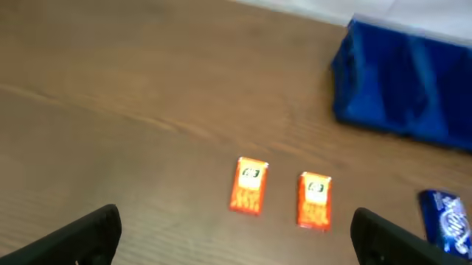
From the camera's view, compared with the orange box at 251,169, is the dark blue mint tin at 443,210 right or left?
right

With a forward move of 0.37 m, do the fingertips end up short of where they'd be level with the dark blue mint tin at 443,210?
nope

